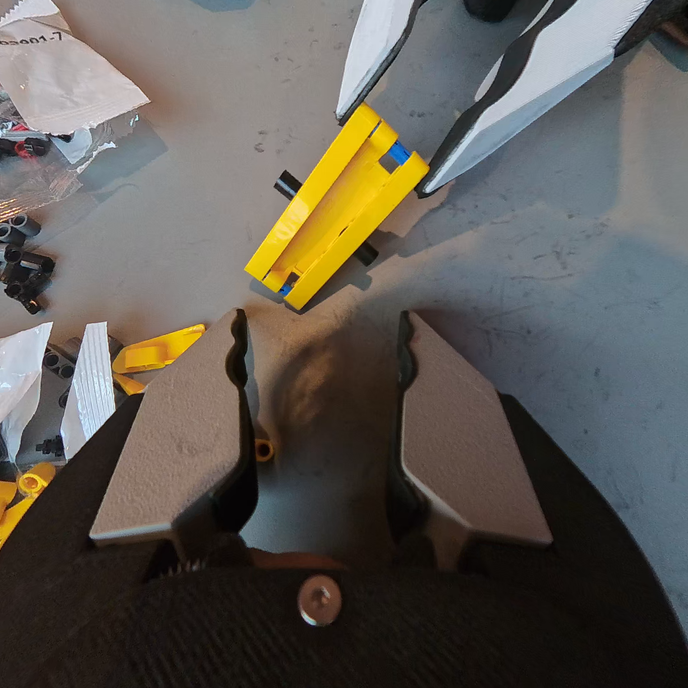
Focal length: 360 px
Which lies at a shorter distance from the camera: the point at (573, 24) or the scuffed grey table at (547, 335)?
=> the point at (573, 24)
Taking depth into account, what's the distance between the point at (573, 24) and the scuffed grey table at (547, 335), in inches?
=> about 4.0 inches
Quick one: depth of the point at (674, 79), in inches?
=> about 7.6 inches
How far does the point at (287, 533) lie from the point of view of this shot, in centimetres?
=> about 13.3 centimetres
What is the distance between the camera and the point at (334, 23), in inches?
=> about 7.6 inches
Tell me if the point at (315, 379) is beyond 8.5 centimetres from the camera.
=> yep
